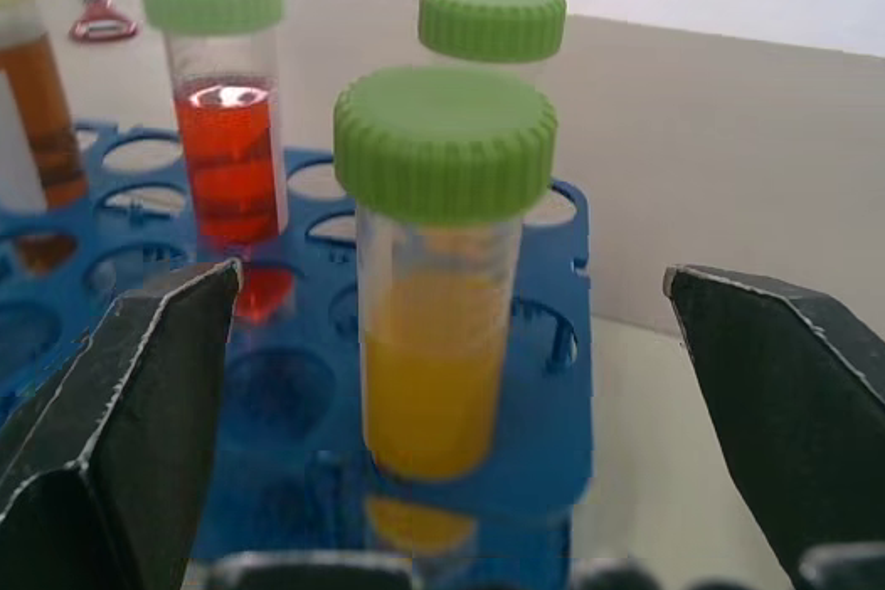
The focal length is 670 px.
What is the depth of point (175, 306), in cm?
7.6
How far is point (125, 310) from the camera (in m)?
0.073
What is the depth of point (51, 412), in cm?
6.1
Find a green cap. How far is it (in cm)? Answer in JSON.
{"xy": [439, 145], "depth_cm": 8.2}
